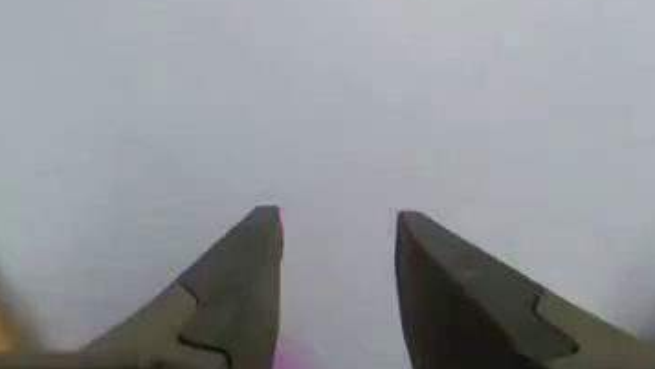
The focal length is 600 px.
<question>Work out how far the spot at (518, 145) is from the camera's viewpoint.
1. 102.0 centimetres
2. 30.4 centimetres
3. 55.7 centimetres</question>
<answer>2.</answer>
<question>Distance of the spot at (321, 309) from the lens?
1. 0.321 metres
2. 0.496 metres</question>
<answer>1.</answer>
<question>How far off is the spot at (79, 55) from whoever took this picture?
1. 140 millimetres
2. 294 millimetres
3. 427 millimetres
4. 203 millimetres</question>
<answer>2.</answer>
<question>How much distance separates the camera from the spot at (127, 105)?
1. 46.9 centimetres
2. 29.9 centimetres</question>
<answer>2.</answer>
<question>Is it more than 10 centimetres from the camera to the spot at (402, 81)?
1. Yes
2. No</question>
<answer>1.</answer>
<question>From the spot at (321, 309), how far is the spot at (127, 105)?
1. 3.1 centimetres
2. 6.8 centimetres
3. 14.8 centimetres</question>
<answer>3.</answer>
